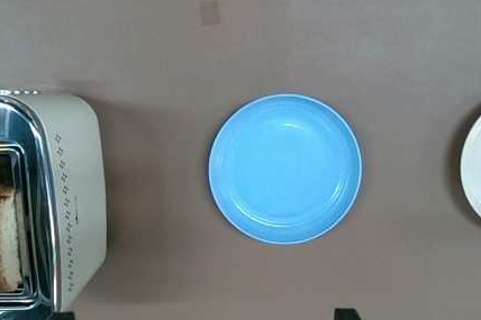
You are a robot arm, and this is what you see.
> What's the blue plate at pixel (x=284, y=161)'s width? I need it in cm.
19.8
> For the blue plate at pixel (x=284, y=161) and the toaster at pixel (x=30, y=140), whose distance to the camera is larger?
blue plate
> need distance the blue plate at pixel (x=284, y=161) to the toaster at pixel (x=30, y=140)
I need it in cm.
31.0
